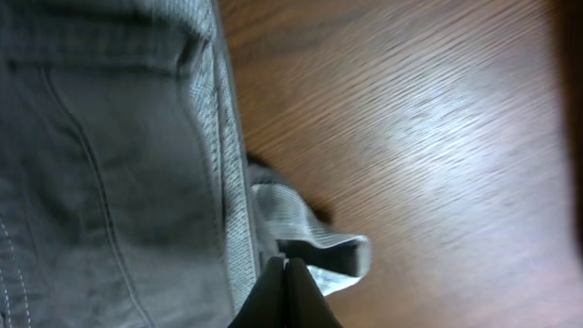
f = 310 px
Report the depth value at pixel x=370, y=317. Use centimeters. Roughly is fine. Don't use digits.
Twenty-one centimetres

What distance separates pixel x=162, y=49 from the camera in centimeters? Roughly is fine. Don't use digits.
Ten centimetres

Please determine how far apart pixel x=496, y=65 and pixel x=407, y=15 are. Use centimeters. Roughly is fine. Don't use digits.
Five centimetres

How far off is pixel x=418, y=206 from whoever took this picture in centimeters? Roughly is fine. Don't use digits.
Seventeen centimetres

